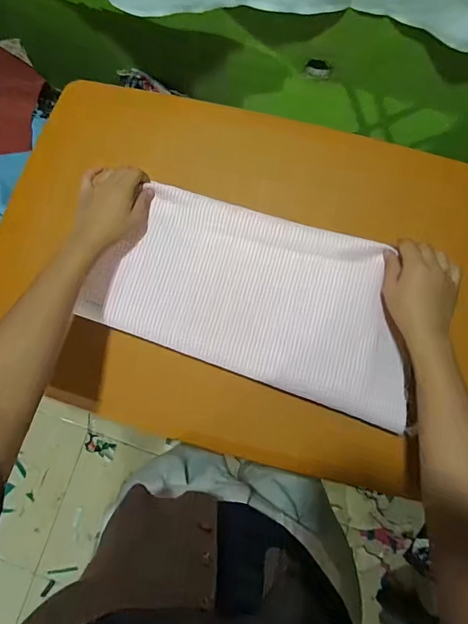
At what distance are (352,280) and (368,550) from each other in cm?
95.0

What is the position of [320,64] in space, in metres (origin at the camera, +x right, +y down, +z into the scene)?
(0.204, -0.586, 0.847)

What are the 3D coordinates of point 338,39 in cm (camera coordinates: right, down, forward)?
(22.7, -59.0, 76.8)

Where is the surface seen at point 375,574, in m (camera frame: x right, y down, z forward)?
(0.371, 0.663, 1.157)

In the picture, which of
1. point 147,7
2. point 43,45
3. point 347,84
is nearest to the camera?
point 147,7

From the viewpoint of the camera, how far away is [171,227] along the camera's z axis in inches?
20.81

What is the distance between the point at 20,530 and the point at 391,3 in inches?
62.23

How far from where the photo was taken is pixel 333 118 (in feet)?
3.136

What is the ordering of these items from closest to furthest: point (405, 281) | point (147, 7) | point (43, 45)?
point (405, 281) → point (147, 7) → point (43, 45)

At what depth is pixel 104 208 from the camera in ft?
1.469

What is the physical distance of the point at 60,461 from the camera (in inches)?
49.47

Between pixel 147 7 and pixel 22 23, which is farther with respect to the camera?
pixel 22 23

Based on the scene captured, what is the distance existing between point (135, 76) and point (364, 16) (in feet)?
2.191

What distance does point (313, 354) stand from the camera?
549 mm

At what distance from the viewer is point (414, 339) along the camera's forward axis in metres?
0.431

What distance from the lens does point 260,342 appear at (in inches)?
22.34

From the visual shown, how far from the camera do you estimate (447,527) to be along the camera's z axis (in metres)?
0.353

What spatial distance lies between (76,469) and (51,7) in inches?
50.65

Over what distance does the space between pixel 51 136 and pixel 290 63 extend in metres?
0.588

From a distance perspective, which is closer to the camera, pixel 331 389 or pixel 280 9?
pixel 331 389

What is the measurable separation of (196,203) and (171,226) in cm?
4.7

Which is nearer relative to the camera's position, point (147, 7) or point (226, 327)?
point (226, 327)

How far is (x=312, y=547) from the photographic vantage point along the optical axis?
0.470 meters
